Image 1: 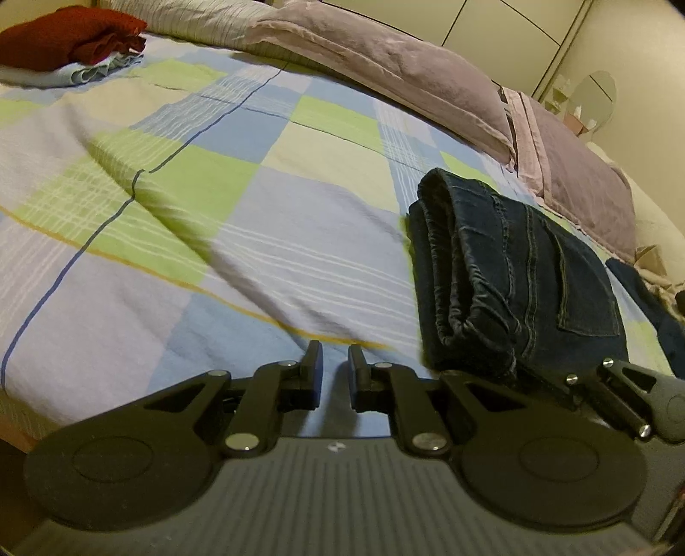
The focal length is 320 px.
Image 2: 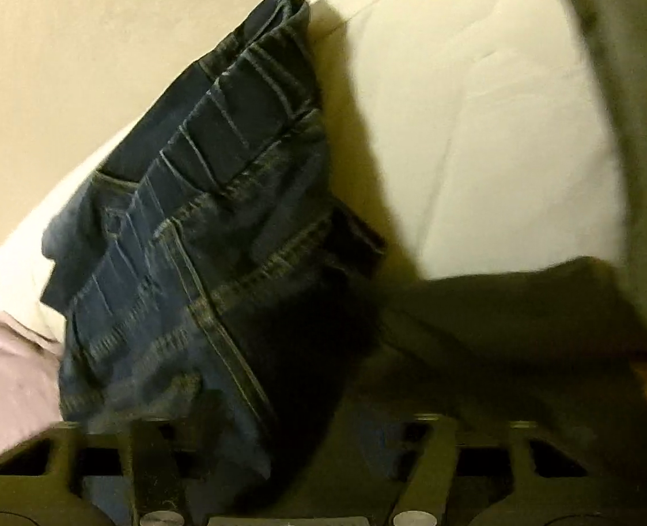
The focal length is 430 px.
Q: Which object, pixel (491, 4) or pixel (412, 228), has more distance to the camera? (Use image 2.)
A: pixel (412, 228)
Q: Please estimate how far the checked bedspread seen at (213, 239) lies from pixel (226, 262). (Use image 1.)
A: 2.0 cm
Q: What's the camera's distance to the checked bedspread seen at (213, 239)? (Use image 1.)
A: 18.7 cm
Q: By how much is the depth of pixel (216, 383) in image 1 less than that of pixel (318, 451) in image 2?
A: 11.1 cm
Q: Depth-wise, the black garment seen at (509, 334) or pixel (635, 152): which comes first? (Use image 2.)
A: pixel (635, 152)
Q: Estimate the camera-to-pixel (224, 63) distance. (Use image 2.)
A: 23.8 cm
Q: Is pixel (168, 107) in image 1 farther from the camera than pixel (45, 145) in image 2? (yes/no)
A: no
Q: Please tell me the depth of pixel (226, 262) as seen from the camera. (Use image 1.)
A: 18.0 cm
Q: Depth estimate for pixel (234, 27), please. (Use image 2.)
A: 36.3 cm
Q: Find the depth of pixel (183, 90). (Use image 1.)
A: 37.0 cm
